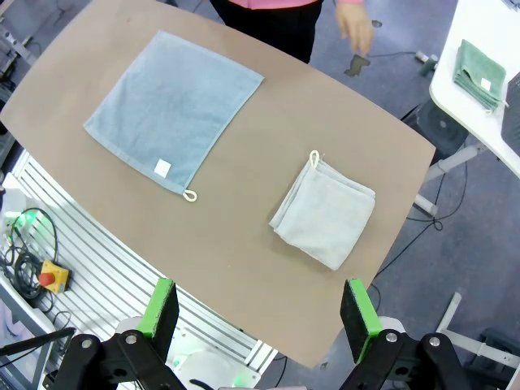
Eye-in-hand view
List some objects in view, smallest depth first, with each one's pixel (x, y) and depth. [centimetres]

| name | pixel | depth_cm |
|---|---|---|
| folded white cloth | [324, 213] | 58.4 |
| folded green cloth | [478, 75] | 63.9 |
| light blue cloth | [166, 113] | 65.4 |
| white table | [110, 284] | 71.8 |

